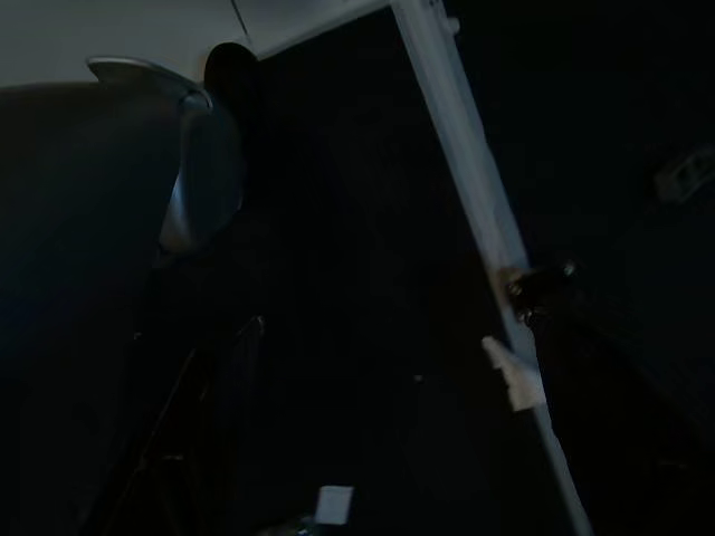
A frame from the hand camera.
Input: Tell me the distance from the camera to the surface at (542, 236). Use a full sentence.
Output: Seen from the camera, the surface at (542, 236) lies at a depth of 0.586 m.
Input: I need the actual distance from the surface at (537, 217) to the surface at (393, 61), not the on-screen one. Use a full sentence.
Output: Going straight from the surface at (537, 217) to the surface at (393, 61) covers 0.264 m.
Input: How far are the surface at (482, 54) and the surface at (485, 293) from each other? Use a full sentence.
Output: The direct distance between the surface at (482, 54) and the surface at (485, 293) works out to 0.295 m.
Input: How far away does the surface at (393, 61) sit from the point where this was shot? Use a full sentence.
Output: The distance from the camera to the surface at (393, 61) is 0.551 m.
Input: How far away from the viewer does the surface at (321, 50) sit? Use a full sentence.
Output: The camera sees the surface at (321, 50) at a depth of 0.549 m.
